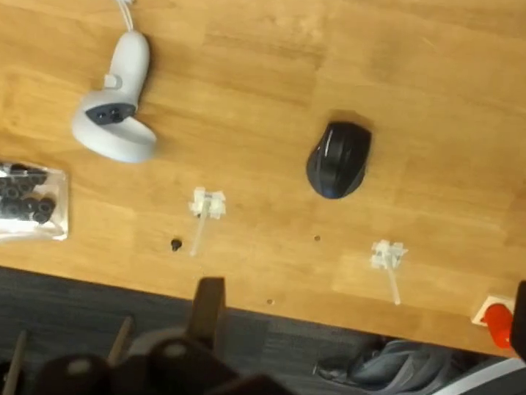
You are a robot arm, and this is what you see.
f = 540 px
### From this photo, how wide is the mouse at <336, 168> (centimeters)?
7

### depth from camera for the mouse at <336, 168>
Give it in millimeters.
643

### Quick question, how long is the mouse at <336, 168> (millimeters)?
96

